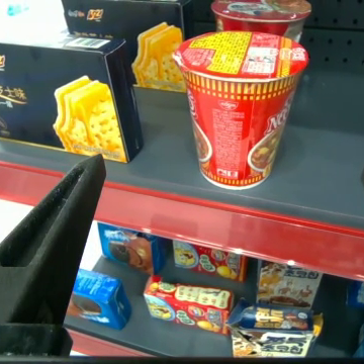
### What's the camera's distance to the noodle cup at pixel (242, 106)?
Around 21.1 cm.

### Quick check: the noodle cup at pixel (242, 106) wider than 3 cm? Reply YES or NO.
YES

